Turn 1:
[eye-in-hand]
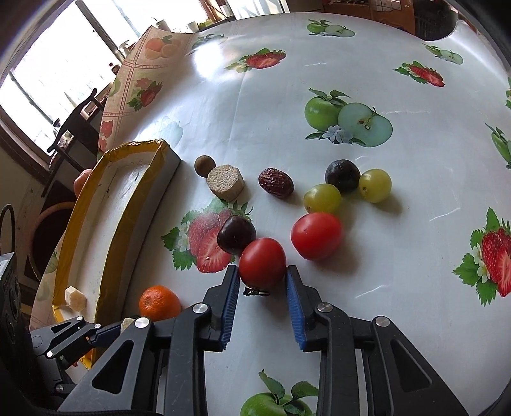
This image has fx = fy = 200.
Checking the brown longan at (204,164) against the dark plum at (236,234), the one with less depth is the dark plum.
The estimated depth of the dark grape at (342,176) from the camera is 13.0 centimeters.
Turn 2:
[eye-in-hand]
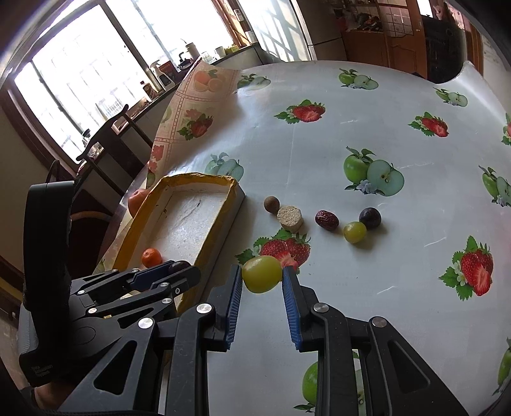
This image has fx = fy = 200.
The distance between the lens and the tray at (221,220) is 25.8 centimeters.
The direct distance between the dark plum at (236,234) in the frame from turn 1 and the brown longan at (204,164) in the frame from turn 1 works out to 8.7 centimeters.
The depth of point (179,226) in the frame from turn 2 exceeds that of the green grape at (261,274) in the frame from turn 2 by 21.2 centimeters.
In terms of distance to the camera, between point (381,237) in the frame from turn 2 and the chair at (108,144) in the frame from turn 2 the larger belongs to the chair at (108,144) in the frame from turn 2.
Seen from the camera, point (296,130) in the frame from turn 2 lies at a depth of 31.1 centimeters.
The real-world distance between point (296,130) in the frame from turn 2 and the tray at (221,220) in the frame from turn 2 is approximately 19.9 centimeters.
